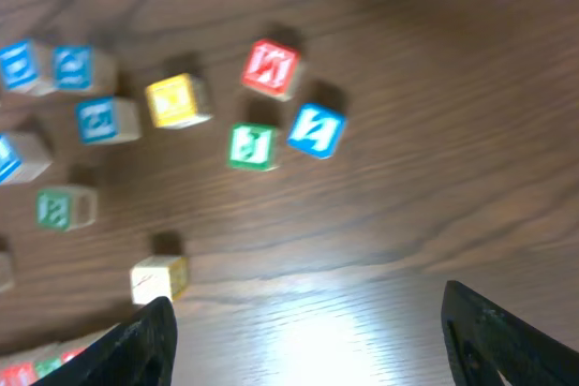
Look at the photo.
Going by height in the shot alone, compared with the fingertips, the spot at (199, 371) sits lower.
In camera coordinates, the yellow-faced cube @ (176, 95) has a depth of 25 centimetres.
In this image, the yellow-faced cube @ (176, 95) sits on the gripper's left.
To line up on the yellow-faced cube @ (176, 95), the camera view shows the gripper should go up.
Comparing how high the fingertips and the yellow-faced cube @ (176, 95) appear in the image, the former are lower.
